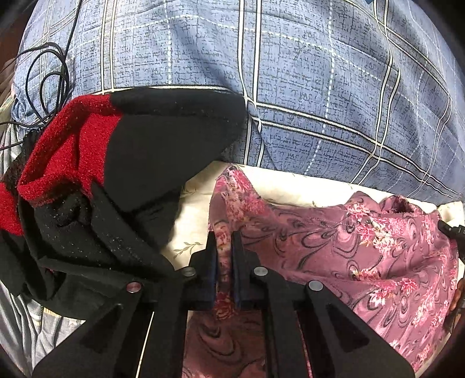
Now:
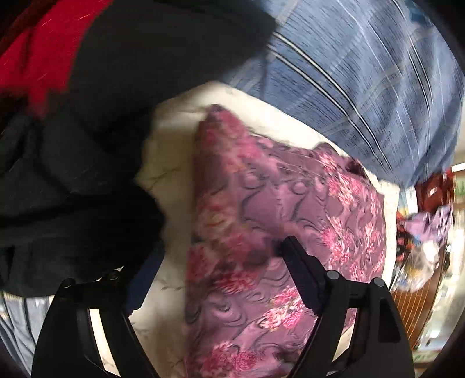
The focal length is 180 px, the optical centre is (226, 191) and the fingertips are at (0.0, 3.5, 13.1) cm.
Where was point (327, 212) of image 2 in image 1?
[354, 265]
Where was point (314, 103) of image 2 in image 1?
[327, 154]
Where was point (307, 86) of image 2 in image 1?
[311, 140]
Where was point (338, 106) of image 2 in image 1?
[354, 146]
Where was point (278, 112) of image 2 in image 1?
[297, 176]
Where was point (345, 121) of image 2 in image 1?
[370, 159]
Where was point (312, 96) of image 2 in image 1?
[322, 148]
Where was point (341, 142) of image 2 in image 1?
[379, 183]
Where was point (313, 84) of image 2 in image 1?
[316, 136]
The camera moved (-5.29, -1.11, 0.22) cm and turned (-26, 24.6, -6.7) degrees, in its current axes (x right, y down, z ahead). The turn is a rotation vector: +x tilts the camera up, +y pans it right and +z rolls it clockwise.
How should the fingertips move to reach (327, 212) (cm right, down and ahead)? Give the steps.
Match in image 1: (354, 265)
Lens distortion: too large to triangulate
Estimated depth ≈ 14.8 cm
Right of the camera ≈ 9.4 cm
Down from the camera ≈ 2.0 cm
Offset = (right, down, depth) − fingertips = (9.4, 2.0, 14.8) − (0.0, 3.5, 13.1) = (9.4, -1.5, 1.7) cm
If I closed now, would that point be between the fingertips? no
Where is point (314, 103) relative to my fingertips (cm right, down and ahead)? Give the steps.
Match in image 1: (327, 154)
Lens distortion: large, but it mostly cancels out here
With the camera's turn undone = (327, 154) rotated by (26, -24.6, 6.7) degrees = (258, 75)
Shift in x = 258 − 314 = -56 px
Pixels from centre = 258 − 226 = 32 px
Depth = (focal length × move right − pixels from centre × move ahead) / shift = (180 × (-5.29) − 32 × 0.22) / (-56) = (-952.2 − 7.04) / (-56) = -959.24 / (-56) = 17.1 cm
Right of the camera ≈ 10.1 cm
Down from the camera ≈ -10.2 cm
Offset = (right, down, depth) − fingertips = (10.1, -10.2, 17.1) − (0.0, 3.5, 13.1) = (10.1, -13.7, 4.0) cm
If I closed now, would that point be between the fingertips? no
